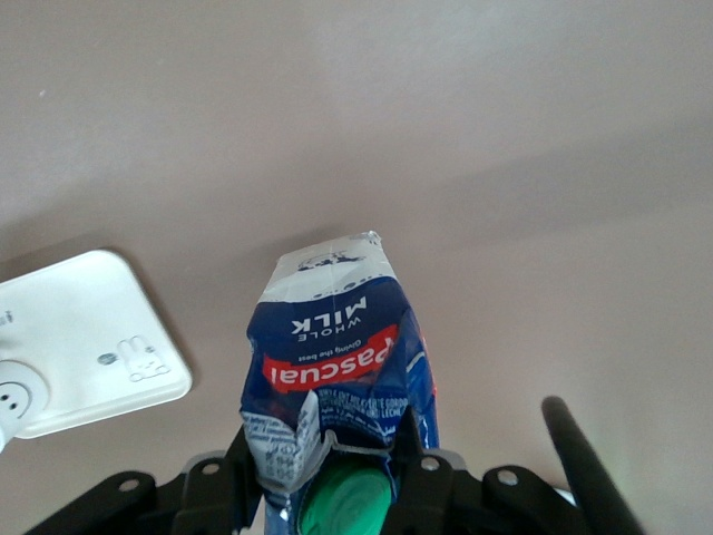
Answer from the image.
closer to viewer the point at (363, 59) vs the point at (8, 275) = The point at (363, 59).
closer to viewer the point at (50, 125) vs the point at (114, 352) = The point at (50, 125).
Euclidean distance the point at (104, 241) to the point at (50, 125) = 13.4 centimetres.
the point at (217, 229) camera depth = 49.4 centimetres.
